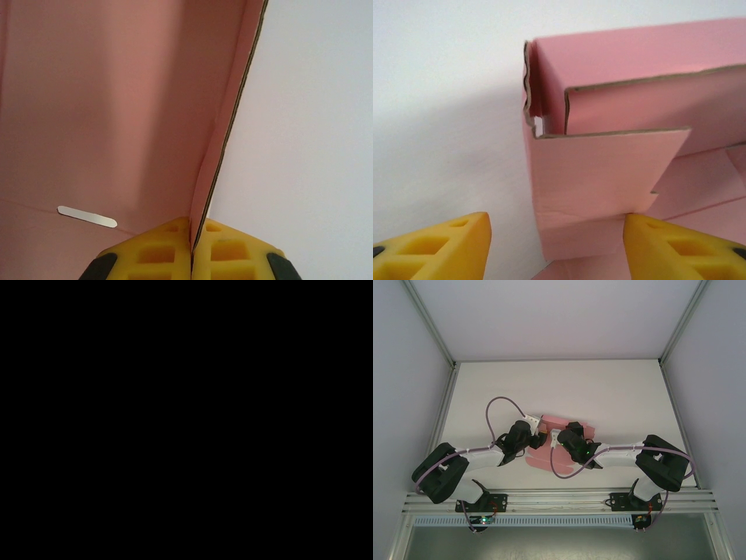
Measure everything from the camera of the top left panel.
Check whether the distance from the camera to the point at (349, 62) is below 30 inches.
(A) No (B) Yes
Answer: (B) Yes
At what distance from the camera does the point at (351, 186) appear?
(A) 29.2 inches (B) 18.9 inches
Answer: (B) 18.9 inches
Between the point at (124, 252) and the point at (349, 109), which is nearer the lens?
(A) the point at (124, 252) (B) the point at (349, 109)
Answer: (A) the point at (124, 252)
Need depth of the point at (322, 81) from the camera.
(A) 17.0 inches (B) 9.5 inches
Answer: (A) 17.0 inches
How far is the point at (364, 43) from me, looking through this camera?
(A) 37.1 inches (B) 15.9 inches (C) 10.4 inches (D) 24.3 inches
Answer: (B) 15.9 inches
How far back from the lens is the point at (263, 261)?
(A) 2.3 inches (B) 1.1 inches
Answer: (A) 2.3 inches
